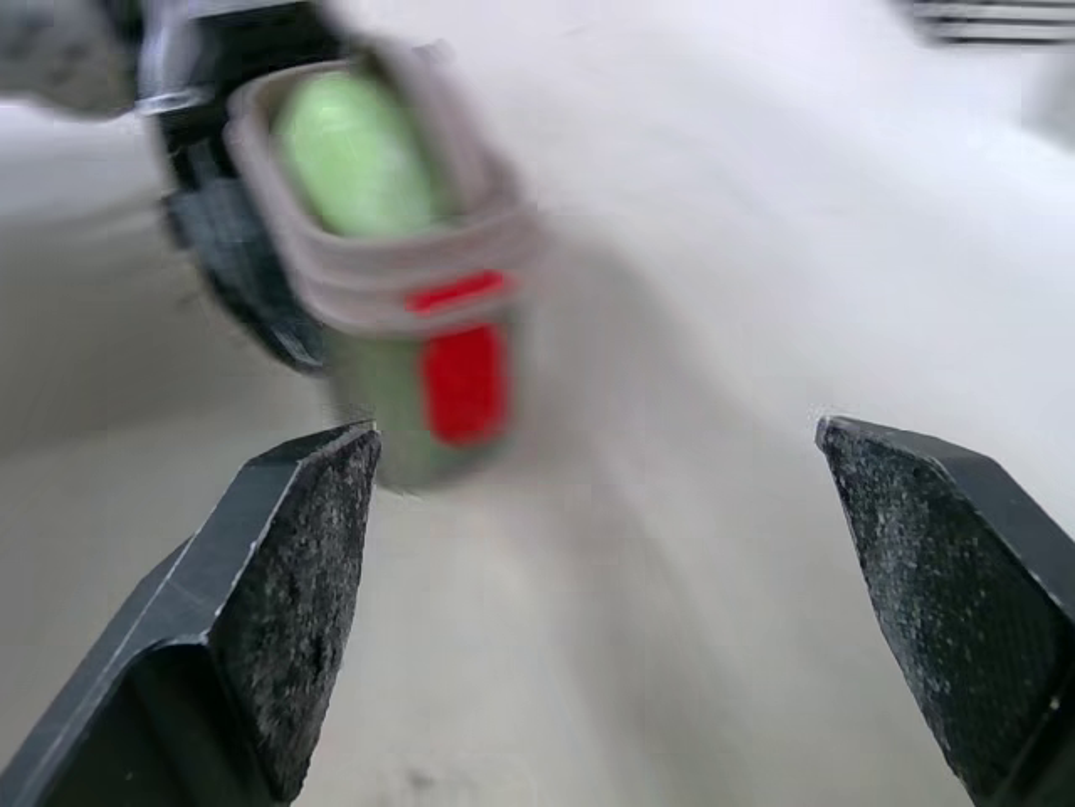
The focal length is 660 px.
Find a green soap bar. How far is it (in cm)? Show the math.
Location: (363, 175)
Edge pixels: (293, 186), (416, 132)
Size in the image = √((416 − 293)² + (186 − 132)²) = 134 px
Actual size ≈ 2.7 cm
Depth = focal length × actual size ÷ size in the image = 660 × 2.7 ÷ 134 = 13.3 cm
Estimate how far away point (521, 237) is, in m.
0.12
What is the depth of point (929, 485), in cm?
7.5
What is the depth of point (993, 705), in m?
0.07
